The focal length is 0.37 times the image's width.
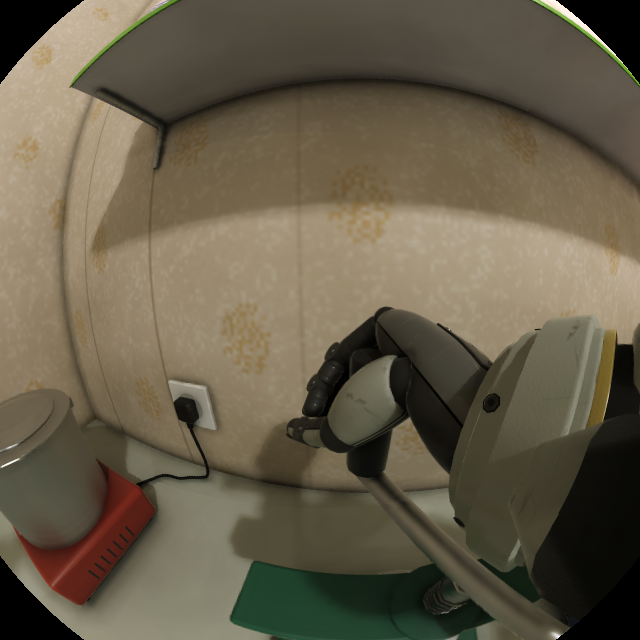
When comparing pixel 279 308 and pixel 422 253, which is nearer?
pixel 422 253

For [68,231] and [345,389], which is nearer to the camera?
[345,389]

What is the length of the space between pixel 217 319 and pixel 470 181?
0.383 m

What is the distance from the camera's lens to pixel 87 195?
1.005ft

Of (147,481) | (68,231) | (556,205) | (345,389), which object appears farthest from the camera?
(68,231)

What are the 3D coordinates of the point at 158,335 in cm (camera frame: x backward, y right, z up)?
(-33.5, -26.8, -2.6)

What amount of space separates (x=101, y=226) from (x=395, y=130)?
1.791ft

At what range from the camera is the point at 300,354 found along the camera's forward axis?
303 mm

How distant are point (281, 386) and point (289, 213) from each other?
226 millimetres

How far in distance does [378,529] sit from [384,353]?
35.4cm

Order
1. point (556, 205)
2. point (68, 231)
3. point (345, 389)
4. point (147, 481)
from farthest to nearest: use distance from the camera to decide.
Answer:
1. point (68, 231)
2. point (147, 481)
3. point (556, 205)
4. point (345, 389)

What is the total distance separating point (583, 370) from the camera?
21 millimetres

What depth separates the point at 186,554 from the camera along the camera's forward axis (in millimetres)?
188

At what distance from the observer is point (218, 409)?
1.133 ft

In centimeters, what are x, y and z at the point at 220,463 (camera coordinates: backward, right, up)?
(-37.8, -19.3, -27.8)

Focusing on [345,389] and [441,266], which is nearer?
[345,389]

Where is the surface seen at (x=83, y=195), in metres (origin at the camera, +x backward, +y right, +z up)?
(-0.308, -0.557, 0.293)

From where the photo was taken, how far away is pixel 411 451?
1.027ft

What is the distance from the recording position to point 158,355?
0.344 meters

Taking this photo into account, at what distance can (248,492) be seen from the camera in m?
0.338

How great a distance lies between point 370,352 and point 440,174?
258 millimetres

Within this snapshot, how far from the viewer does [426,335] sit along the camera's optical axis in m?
0.076

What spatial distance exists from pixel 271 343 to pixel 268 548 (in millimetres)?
310
